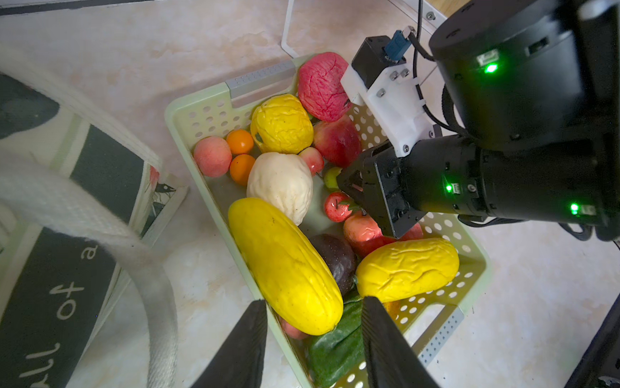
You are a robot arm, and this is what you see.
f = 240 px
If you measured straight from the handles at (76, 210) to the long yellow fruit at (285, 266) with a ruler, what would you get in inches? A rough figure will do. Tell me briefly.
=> Somewhere around 5 in.
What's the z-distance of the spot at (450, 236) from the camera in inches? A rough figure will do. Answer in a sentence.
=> It's 11 in away.
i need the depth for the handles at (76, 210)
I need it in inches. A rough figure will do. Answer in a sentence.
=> I'd estimate 4 in.
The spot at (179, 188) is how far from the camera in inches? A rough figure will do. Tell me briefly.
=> Approximately 11 in.
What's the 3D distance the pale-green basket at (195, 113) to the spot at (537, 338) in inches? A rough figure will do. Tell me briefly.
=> Roughly 20 in.
